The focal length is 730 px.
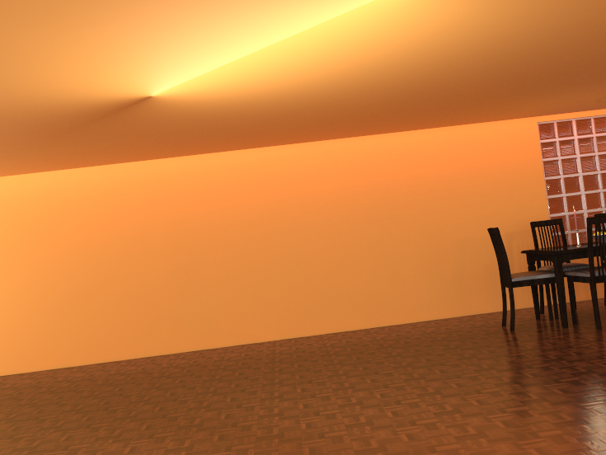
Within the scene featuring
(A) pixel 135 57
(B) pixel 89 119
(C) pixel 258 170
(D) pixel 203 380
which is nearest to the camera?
(A) pixel 135 57

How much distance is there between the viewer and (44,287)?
21.8 ft

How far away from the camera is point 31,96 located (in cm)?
348

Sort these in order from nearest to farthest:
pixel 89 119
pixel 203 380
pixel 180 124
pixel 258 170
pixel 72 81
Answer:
pixel 72 81
pixel 89 119
pixel 180 124
pixel 203 380
pixel 258 170

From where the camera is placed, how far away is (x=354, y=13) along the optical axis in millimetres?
2746

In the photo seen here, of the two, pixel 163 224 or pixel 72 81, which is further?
pixel 163 224

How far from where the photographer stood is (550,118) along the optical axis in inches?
268

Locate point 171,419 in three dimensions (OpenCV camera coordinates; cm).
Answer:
(-72, 105, 401)

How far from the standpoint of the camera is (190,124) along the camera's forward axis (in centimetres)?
473

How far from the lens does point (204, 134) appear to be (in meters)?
5.24

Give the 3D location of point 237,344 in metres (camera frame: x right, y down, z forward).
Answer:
(-0.60, 1.07, 6.68)

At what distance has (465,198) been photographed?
266 inches

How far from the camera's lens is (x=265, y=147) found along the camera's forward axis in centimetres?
672

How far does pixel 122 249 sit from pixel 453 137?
10.5ft

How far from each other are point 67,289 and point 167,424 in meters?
3.11

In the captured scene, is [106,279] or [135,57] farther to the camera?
[106,279]

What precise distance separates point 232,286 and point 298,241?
729 millimetres

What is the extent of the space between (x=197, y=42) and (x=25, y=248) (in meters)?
4.37

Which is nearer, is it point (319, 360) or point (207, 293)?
point (319, 360)

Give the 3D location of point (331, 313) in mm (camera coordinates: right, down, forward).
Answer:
(266, 790, 6710)

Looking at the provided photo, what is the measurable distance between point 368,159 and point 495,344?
7.64 feet

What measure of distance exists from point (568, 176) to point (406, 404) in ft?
12.9

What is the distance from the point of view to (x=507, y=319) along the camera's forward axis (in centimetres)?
620
